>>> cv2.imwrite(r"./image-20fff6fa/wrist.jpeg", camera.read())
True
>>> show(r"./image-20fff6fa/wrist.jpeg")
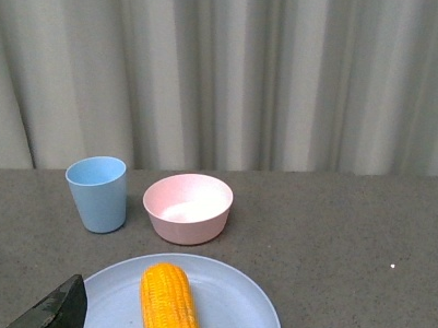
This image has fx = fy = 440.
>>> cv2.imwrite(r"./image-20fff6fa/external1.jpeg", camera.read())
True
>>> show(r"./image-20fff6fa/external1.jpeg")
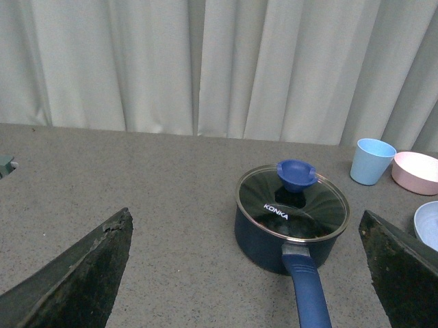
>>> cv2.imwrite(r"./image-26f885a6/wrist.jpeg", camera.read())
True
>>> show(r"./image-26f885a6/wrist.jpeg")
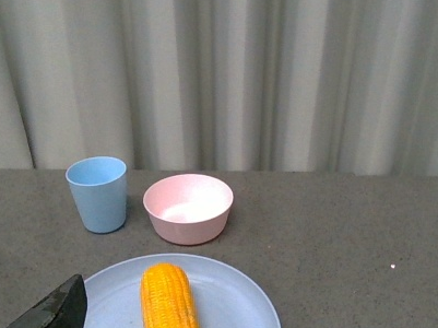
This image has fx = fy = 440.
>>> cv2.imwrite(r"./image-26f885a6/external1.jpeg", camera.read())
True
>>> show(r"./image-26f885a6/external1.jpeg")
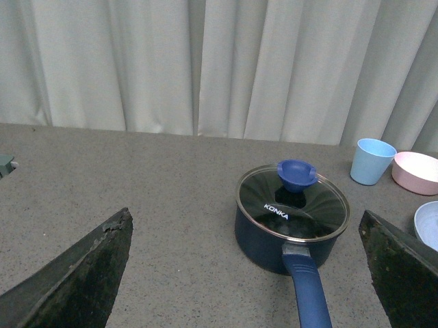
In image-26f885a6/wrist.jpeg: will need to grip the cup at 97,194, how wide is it 6.8 cm
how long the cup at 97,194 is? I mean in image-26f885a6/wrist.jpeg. 10.6 cm
